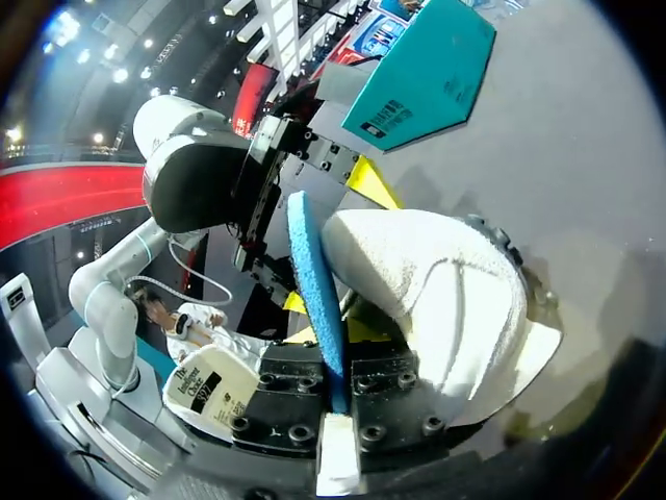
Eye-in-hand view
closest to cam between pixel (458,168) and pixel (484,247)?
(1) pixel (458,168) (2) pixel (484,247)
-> (2)
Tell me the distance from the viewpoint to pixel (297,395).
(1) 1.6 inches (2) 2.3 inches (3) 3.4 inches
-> (2)
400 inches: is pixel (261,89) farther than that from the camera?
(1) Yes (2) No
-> (2)
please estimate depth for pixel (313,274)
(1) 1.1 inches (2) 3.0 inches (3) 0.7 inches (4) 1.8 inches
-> (2)
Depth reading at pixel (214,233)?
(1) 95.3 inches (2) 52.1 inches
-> (1)
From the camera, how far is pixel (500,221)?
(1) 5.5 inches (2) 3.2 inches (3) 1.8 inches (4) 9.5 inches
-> (1)
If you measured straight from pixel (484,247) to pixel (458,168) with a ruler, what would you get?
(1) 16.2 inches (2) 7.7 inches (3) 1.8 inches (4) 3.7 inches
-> (2)
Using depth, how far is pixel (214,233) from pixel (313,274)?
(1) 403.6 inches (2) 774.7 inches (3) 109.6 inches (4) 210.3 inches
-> (3)
